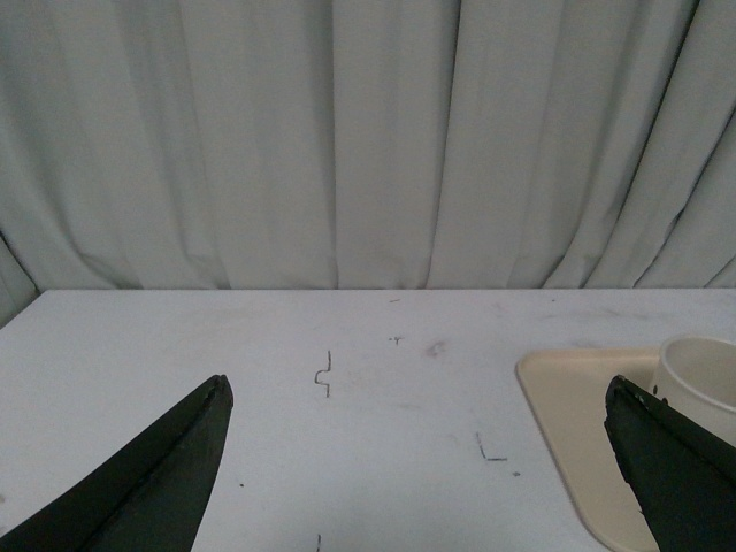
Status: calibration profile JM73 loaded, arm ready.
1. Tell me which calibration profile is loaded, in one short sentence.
The loaded calibration profile is JM73.
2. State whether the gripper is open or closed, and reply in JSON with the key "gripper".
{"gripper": "open"}
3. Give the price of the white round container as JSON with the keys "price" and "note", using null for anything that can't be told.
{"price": null, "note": "The price can't be told from the photo."}
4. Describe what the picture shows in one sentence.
A gripper's two dark fingers reach over a white table with a few dark marks, with a beige tray and a white round container at the right and a pale grey curtain behind.
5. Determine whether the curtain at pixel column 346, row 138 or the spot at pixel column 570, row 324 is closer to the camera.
the curtain at pixel column 346, row 138
